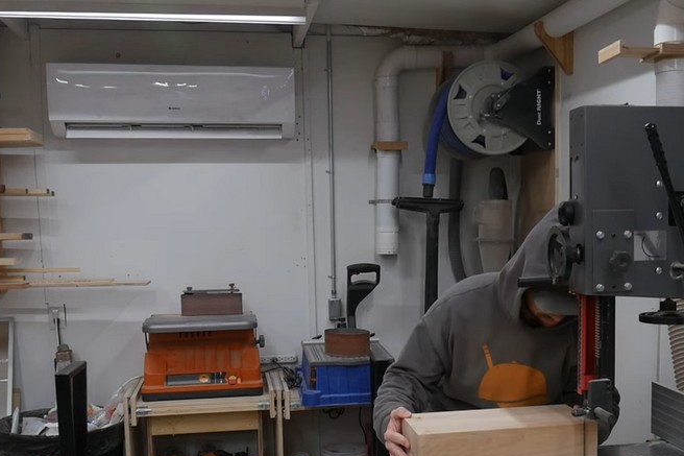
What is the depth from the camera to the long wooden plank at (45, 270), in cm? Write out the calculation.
Edge pixels: (1, 270), (80, 270)
Physical size across the view ≈ 36.6 cm
Size in the image = 80 − 1 = 79 px
Focal length ≈ 780 px
Depth = focal length × physical size / size in the image = 780 × 36.6 / 79 = 361.4 cm
